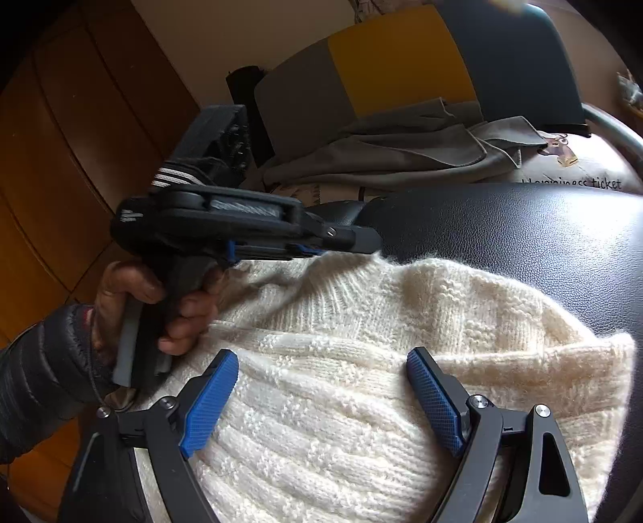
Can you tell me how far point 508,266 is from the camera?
13.4cm

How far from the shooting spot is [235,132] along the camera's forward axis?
0.15 metres

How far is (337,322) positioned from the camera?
15.8 centimetres

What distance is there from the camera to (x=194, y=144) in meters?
0.12

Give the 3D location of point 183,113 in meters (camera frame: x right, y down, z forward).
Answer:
(-0.741, -0.884, 0.945)

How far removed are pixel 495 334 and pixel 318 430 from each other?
106 mm

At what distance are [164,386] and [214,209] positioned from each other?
153 mm

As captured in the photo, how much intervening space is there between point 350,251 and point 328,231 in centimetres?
2.4

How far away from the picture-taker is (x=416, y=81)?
0.48 metres

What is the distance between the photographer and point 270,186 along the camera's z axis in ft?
2.53

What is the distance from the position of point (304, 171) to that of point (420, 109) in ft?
1.17

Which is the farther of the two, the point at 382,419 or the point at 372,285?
the point at 372,285

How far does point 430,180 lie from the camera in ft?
1.34

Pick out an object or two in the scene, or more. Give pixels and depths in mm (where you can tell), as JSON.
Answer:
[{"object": "grey garment", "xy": [394, 153], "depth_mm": 475}, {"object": "printed cushion", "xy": [579, 177]}, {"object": "cream knit sweater", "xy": [362, 382]}]

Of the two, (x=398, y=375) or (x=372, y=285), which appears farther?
(x=372, y=285)

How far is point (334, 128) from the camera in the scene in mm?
698

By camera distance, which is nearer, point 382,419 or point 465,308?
point 382,419

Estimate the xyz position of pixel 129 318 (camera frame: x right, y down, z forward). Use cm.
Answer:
(-13.1, 2.7, 12.8)
